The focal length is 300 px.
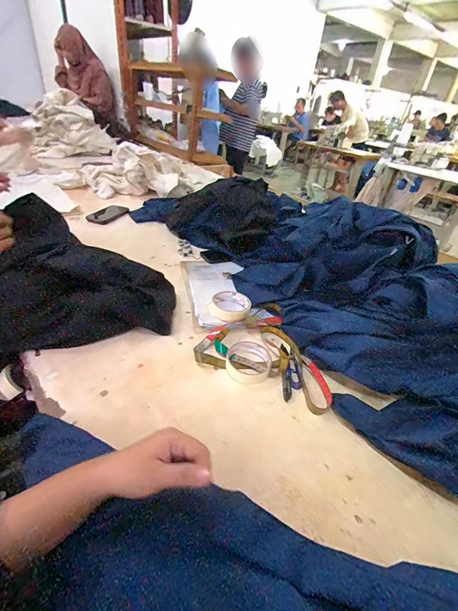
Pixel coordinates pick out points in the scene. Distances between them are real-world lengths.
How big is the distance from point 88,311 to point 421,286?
71.5cm

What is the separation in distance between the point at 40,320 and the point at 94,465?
1.632ft

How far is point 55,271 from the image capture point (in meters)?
0.643

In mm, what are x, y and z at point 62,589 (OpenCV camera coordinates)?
(-156, 266, 278)

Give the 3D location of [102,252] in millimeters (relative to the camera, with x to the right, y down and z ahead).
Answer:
(-301, -125, 705)

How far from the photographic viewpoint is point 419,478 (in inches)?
16.38

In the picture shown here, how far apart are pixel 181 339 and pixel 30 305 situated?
0.343 meters

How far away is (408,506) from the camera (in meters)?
0.385

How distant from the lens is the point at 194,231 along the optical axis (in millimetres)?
981

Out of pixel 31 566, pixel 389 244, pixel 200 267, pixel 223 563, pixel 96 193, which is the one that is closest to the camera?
pixel 31 566

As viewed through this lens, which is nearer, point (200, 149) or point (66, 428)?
point (66, 428)

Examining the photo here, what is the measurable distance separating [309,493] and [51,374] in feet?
1.450

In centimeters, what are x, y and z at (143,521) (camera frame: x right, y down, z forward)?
(-9.2, 23.1, 31.7)

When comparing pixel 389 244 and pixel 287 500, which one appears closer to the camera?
pixel 287 500

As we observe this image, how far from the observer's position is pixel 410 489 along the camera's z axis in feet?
1.326

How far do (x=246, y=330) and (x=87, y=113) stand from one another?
183.4 centimetres

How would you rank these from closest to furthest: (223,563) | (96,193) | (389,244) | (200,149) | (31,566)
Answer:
1. (31,566)
2. (223,563)
3. (389,244)
4. (96,193)
5. (200,149)

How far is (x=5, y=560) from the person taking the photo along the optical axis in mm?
265

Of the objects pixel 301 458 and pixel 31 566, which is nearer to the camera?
pixel 31 566

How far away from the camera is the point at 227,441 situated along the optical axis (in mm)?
430

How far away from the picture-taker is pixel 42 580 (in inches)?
10.83

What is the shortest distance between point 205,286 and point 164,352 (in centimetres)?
23.4

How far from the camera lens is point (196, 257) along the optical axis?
895 millimetres
